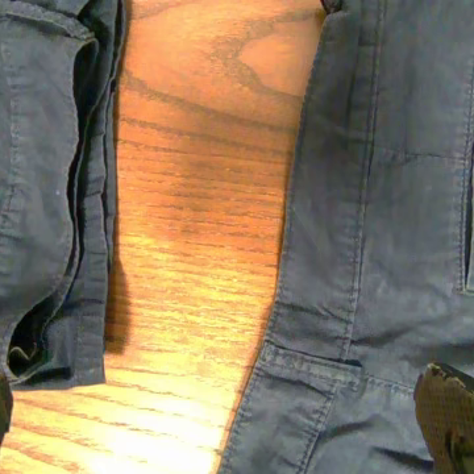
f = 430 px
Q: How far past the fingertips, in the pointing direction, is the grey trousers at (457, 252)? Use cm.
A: 12.7 centimeters
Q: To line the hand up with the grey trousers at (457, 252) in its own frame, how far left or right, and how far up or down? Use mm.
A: Right 128 millimeters, down 33 millimeters
